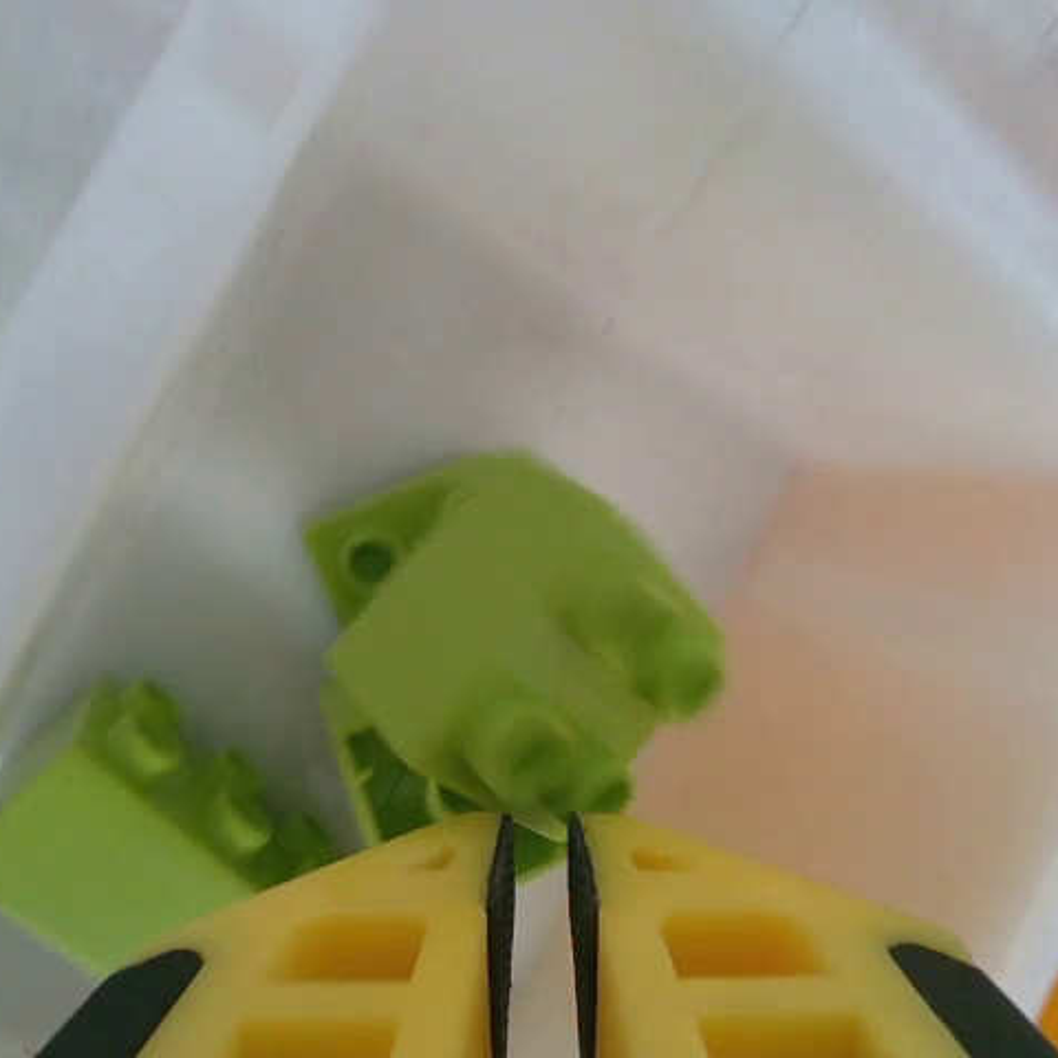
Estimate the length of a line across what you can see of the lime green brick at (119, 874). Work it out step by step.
True size ≈ 3.2 cm
Opposite edges: (60, 948), (220, 752)
Size in pixels = √((220 − 60)² + (948 − 752)²) = 253 px
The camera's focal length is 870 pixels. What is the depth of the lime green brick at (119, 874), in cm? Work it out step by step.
Depth = focal length × true size ÷ size in pixels = 870 × 3.2 ÷ 253 = 11.0 cm
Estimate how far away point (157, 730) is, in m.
0.112
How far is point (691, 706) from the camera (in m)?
0.096
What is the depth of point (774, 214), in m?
0.090
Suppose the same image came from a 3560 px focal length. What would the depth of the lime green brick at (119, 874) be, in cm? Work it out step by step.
Depth = focal length × true size ÷ size in pixels = 3560 × 3.2 ÷ 253 = 45.0 cm
